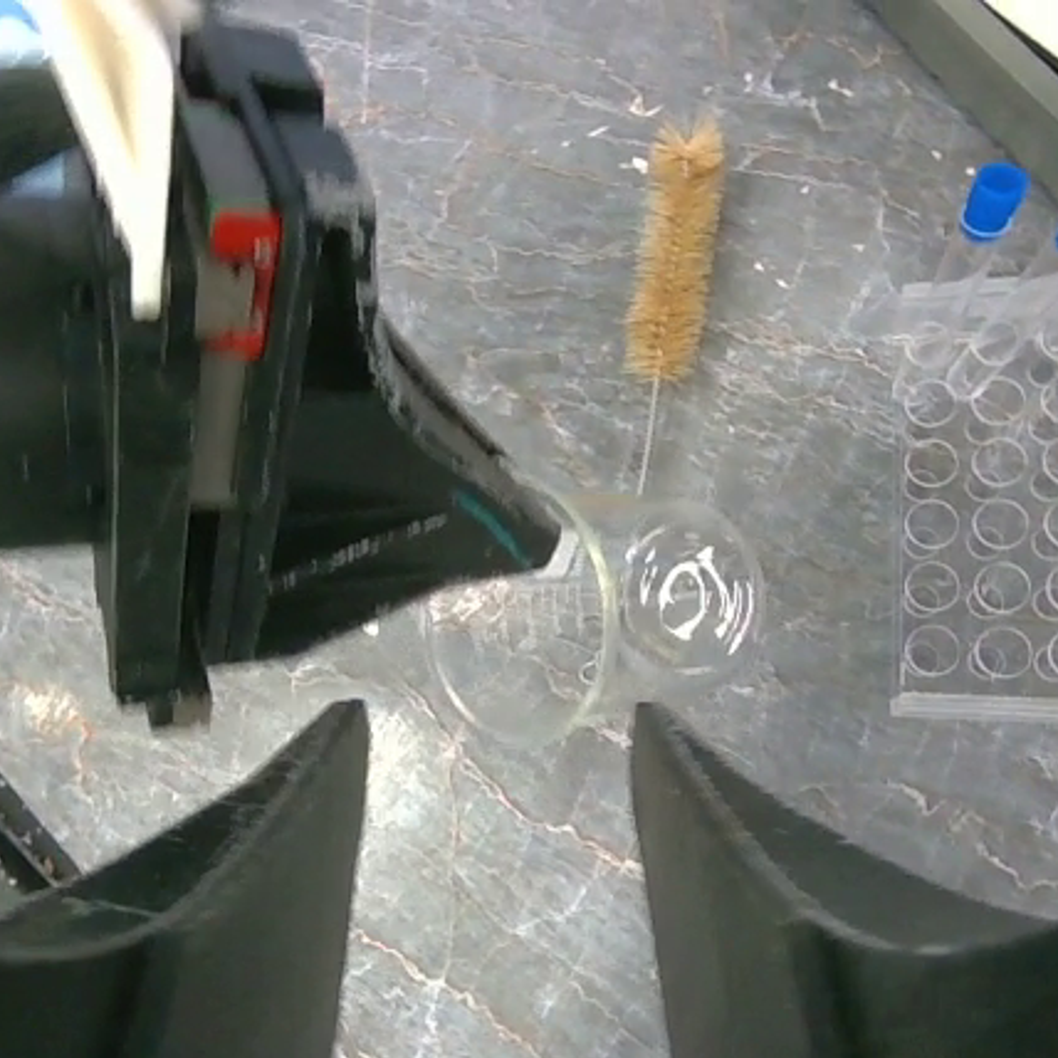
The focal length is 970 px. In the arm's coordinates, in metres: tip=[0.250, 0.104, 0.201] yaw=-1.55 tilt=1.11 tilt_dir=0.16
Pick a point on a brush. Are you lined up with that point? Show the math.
Brush: at (668, 315)
Spot straight below the gripper: (649, 775)
Gap right in the image ≈ 0.015 m
Gap up in the image ≈ 0.157 m
Image right, in the arm's axes = (cos(yaw), sin(yaw)) = (cos(-1.55), sin(-1.55)) = (0.021, -1.000)
Image up, in the arm's axes = (-sin(yaw), cos(yaw)) = (1.000, 0.021)
Move = gap right × image right + gap up × image up = 0.015 × (0.021, -1.000) + 0.157 × (1.000, 0.021) = (0.157, -0.012) m
Target = tip + move = (0.250, 0.104) + (0.157, -0.012) = (0.407, 0.092) m
Length of the move = √(0.157² + (-0.012)²) = 0.157 m
Lined up (within 0.02 m)? 0.157 ≥ 0.02, so no
